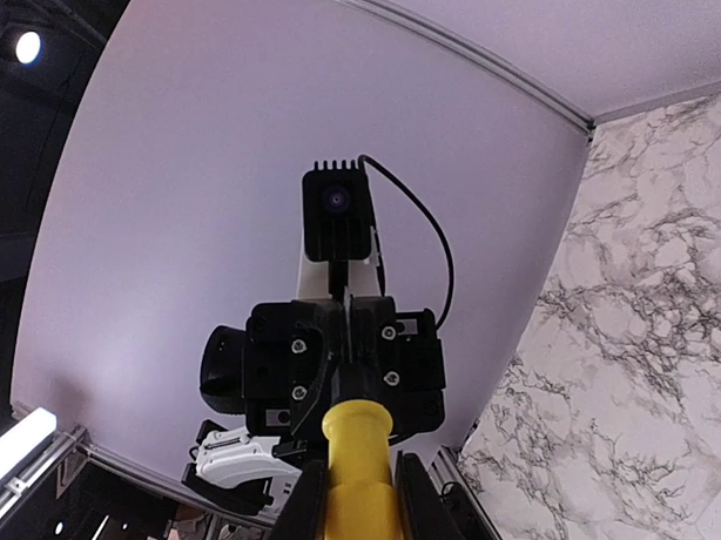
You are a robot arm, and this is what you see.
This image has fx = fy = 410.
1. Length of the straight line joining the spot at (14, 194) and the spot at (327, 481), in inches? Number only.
123.2
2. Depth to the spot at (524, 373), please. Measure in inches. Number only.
24.7
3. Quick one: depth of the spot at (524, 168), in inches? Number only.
28.6
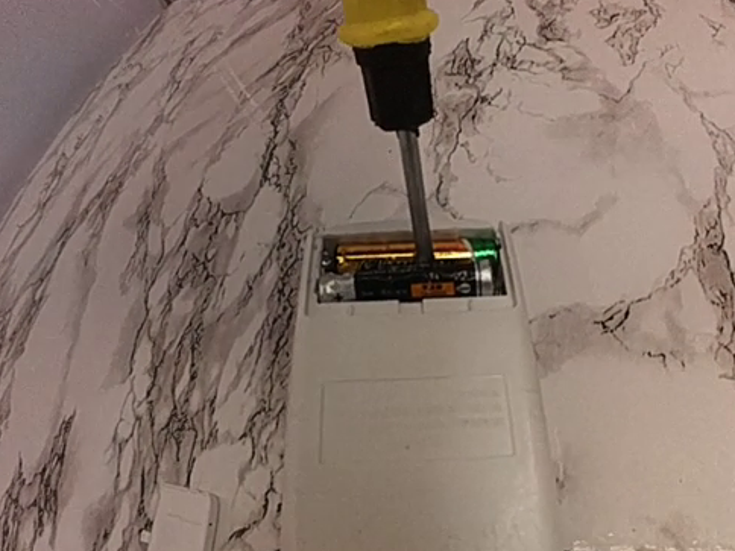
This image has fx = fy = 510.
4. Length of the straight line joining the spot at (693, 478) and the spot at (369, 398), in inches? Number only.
4.0
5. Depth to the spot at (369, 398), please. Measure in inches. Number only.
4.0
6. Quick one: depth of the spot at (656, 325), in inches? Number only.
5.9
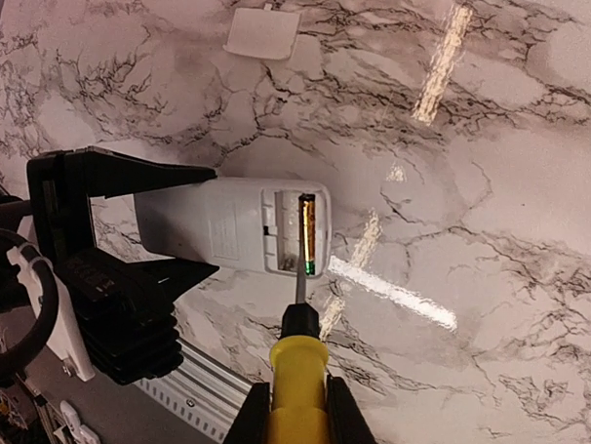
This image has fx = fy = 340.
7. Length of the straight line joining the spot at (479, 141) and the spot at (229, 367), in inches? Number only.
10.7
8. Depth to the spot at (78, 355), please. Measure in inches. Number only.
3.3
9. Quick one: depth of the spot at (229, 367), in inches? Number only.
11.3
